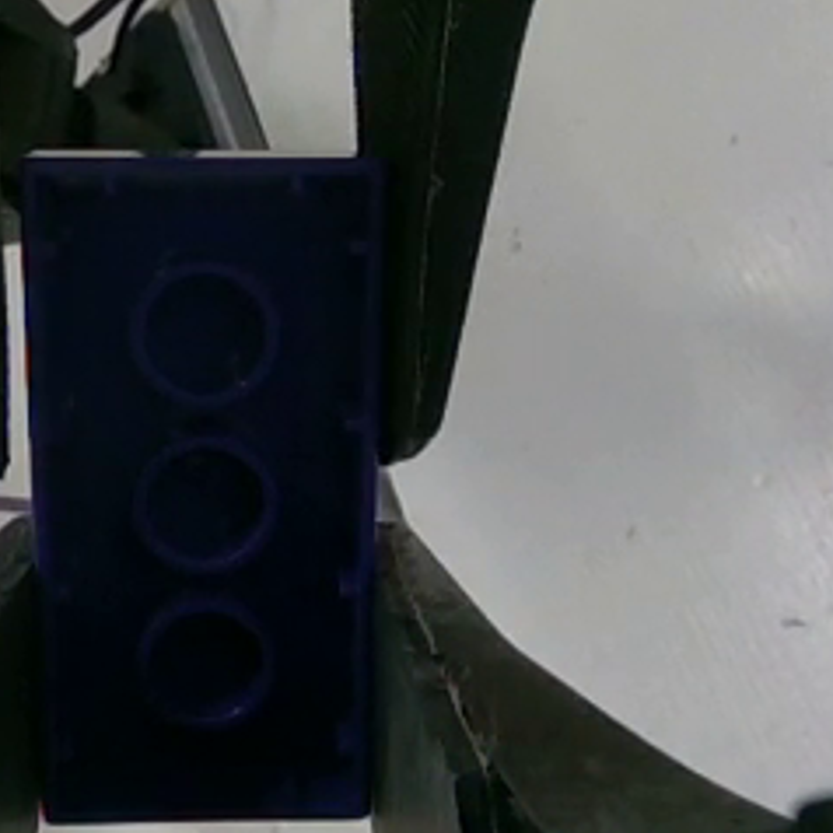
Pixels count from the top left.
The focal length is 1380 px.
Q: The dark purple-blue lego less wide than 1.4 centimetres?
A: no
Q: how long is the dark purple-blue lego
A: It measures roughly 6.2 centimetres.
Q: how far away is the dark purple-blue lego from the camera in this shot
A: 12.1 centimetres.
